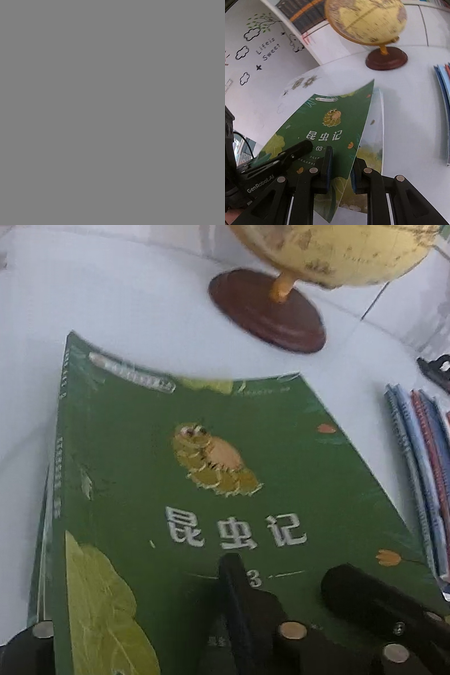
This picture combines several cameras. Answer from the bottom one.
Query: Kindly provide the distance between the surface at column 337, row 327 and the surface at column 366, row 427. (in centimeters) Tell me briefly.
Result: The distance is about 17.5 cm.
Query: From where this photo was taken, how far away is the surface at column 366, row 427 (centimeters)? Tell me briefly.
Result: Looks like 32.0 cm.
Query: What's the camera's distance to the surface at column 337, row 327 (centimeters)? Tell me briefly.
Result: The depth is 42.7 cm.
